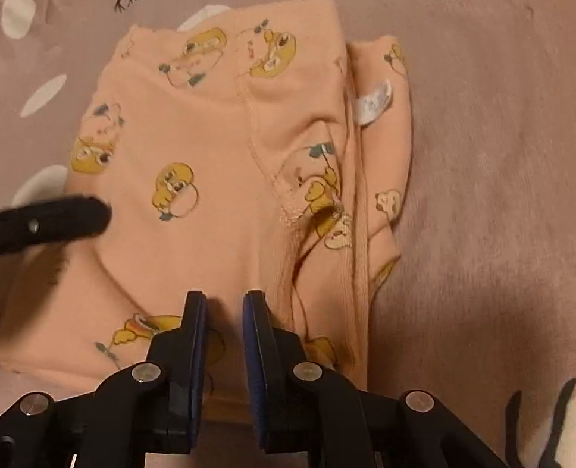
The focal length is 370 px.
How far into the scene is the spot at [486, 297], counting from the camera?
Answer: 0.111 m
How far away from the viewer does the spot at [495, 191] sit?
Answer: 0.130 m
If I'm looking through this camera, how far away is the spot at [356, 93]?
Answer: 0.170 m
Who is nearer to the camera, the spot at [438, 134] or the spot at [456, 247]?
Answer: the spot at [456, 247]
